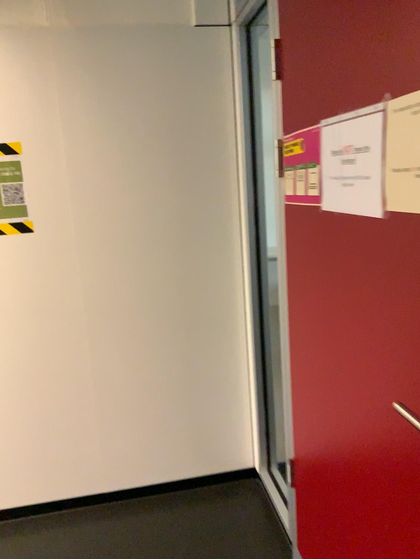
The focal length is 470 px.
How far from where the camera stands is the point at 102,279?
206cm

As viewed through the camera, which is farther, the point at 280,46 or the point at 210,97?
the point at 210,97

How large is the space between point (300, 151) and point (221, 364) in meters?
1.16

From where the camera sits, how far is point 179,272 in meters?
2.12

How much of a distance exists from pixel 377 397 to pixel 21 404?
1626 millimetres

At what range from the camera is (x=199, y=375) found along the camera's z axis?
2.23 meters

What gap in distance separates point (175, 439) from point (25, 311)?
919 mm

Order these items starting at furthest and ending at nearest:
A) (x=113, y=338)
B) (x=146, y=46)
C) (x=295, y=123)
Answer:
(x=113, y=338) > (x=146, y=46) > (x=295, y=123)

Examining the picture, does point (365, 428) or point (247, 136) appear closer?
point (365, 428)

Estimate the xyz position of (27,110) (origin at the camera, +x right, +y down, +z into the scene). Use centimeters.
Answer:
(-74, -69, 189)

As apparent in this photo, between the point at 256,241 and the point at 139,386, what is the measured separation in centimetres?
86

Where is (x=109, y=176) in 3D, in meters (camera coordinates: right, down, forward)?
(-0.43, -0.44, 1.99)

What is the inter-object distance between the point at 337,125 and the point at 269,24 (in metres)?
0.91

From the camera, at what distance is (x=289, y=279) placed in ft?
5.33

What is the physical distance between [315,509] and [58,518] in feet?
4.20

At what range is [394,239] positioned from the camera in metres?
0.92

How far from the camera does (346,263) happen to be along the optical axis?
114 cm

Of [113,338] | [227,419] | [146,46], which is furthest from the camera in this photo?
[227,419]

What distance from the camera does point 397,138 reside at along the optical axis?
87 centimetres

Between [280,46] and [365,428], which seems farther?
[280,46]

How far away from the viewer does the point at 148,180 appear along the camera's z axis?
2.02m

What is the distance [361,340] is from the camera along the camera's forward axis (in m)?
1.11

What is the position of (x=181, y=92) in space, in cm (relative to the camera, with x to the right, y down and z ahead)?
(-12, -79, 198)
